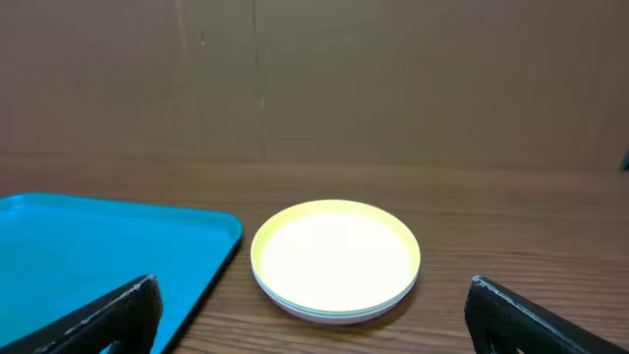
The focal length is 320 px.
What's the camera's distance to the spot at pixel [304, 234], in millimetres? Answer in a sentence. The depth is 404 mm.
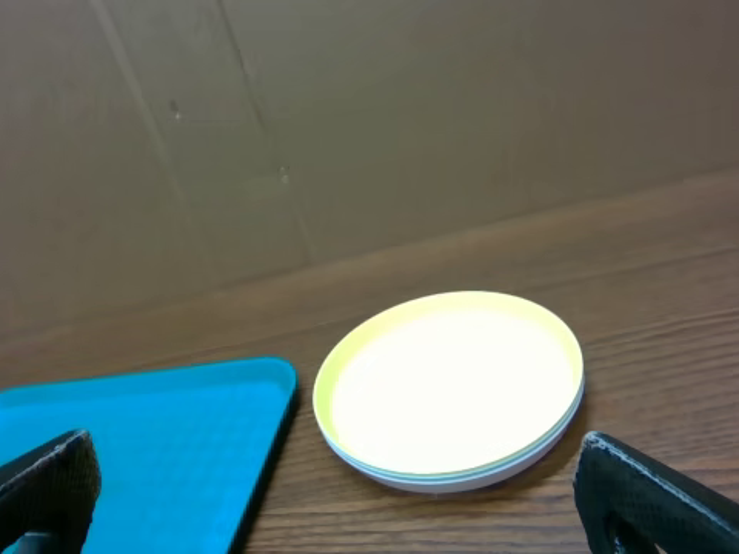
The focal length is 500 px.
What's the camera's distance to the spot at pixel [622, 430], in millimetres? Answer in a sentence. The depth is 305 mm.
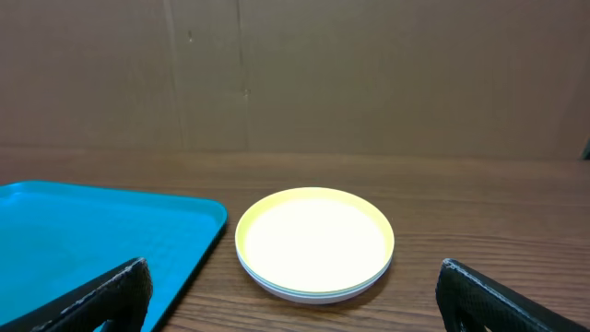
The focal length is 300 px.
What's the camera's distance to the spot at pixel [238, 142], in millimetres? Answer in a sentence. The depth is 652 mm.
